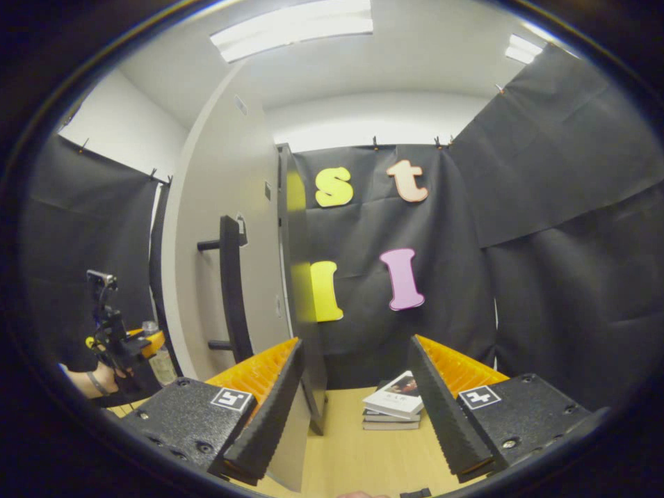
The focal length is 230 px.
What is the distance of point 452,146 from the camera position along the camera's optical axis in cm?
101.2

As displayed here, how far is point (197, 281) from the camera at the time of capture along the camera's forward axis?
0.170 metres

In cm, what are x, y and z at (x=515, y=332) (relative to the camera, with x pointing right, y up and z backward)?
(76.3, -39.7, -63.9)

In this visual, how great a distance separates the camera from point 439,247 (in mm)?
943

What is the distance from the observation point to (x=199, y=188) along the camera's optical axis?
0.610 feet

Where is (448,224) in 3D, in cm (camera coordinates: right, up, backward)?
(55.4, 13.9, -96.2)

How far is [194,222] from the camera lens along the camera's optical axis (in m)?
0.177

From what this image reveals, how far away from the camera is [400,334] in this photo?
881 mm

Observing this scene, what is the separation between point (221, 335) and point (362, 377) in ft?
2.972

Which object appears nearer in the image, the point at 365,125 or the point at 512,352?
the point at 512,352

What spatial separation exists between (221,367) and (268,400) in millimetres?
126

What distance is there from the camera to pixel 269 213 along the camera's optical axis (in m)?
0.455

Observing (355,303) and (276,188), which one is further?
(355,303)

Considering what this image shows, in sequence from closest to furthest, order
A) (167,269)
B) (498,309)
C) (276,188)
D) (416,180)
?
(167,269)
(276,188)
(498,309)
(416,180)

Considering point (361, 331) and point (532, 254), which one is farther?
point (361, 331)

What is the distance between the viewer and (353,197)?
109.8 cm

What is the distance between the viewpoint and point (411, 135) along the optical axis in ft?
3.879

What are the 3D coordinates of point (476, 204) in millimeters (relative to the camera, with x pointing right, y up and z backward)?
(686, 251, -888)

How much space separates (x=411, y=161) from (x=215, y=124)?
1.139 metres

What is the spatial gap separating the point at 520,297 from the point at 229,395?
3.270 ft

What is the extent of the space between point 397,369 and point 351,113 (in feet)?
6.121

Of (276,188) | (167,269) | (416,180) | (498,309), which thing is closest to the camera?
(167,269)

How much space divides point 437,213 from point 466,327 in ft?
2.061
